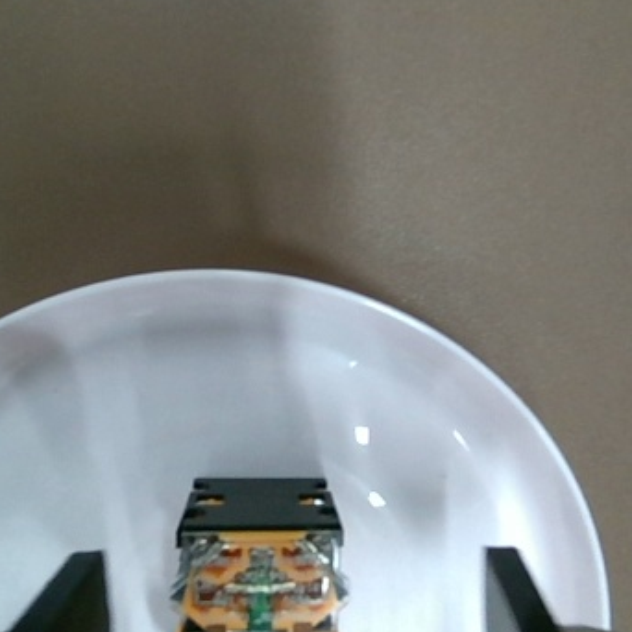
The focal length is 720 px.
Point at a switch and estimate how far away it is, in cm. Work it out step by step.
Position in the image: (255, 592)
Edge pixels: (173, 598), (337, 626)
Span in pixels = √((337 - 173)² + (626 - 598)²) = 166 px
Actual span ≈ 3.4 cm
Distance = focal length × actual span / span in pixels = 720 × 3.4 / 166 = 14.7 cm
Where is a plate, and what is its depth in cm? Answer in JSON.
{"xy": [24, 370], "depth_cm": 15.6}
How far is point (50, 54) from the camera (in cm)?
15.3
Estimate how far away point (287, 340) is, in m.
0.161
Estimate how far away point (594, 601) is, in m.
0.169
